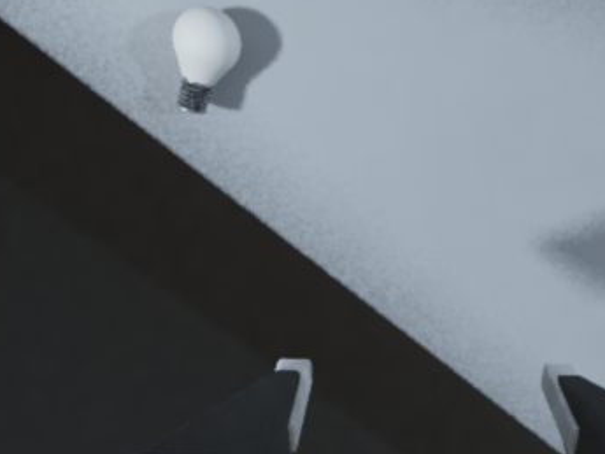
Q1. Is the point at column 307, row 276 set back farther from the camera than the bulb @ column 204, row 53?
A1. Yes.

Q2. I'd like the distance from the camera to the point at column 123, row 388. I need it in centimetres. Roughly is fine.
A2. Estimated at 39 centimetres.

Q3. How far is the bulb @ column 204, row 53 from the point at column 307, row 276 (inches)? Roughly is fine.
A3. Best guess: 21 inches.

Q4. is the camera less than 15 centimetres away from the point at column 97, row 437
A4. No.

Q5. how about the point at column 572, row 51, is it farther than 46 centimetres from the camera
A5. No.

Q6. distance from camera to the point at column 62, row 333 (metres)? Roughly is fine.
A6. The point at column 62, row 333 sits about 0.39 metres away.

